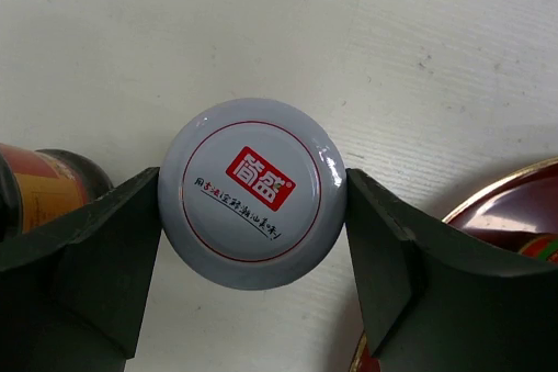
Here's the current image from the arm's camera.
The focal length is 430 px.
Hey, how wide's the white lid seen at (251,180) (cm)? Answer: 5.8 centimetres.
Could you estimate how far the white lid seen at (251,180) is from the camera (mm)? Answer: 130 millimetres.
